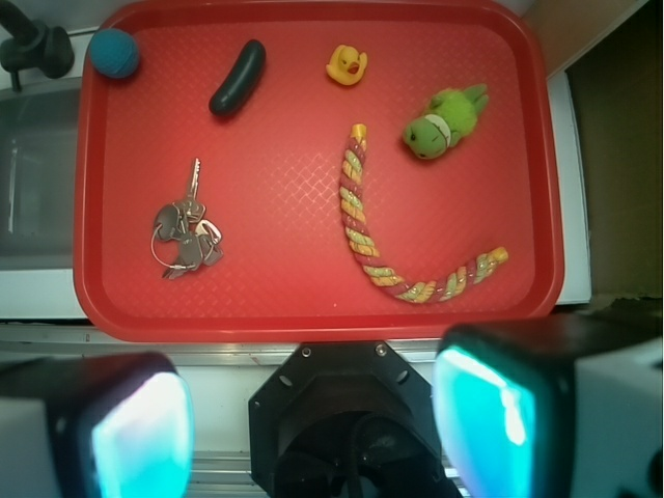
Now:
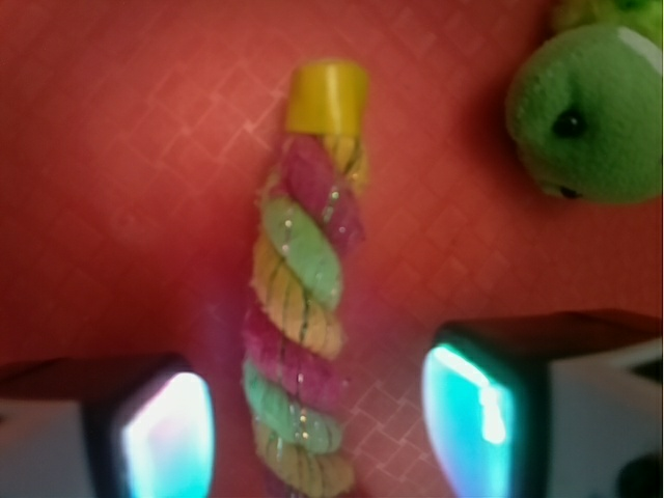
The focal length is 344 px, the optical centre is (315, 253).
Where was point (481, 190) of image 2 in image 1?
[402, 159]
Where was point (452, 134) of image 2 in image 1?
[394, 145]
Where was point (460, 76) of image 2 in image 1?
[396, 131]
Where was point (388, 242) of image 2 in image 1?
[377, 169]
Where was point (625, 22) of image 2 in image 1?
[429, 115]
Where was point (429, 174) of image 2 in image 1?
[387, 154]
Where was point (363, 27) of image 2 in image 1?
[372, 121]
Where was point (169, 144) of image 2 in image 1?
[328, 143]
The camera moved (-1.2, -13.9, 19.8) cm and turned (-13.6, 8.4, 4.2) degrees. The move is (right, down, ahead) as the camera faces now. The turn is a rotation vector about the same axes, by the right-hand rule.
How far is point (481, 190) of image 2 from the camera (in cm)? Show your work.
Match in image 1: (402, 159)
Lens distortion: small
Corrected for the turn = (402, 159) rotated by (13.6, -8.4, -4.2) degrees = (345, 62)
Disparity in x = 345 − 481 = -136 px
Pixels from centre = 345 − 315 = 30 px
Depth = (focal length × move right − pixels from centre × move ahead) ÷ disparity = (344 × (-1.2) − 30 × 19.8) ÷ (-136) = (-412.8 − 594) ÷ (-136) = -1006.8 ÷ (-136) = 7.4 cm
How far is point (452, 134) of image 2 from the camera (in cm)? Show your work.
Match in image 1: (394, 145)
Lens distortion: small
Corrected for the turn = (394, 145) rotated by (13.6, -8.4, -4.2) degrees = (336, 45)
Disparity in x = 336 − 452 = -116 px
Pixels from centre = 336 − 315 = 21 px
Depth = (focal length × move right − pixels from centre × move ahead) ÷ disparity = (344 × (-1.2) − 21 × 19.8) ÷ (-116) = (-412.8 − 415.8) ÷ (-116) = -828.6 ÷ (-116) = 7.1 cm
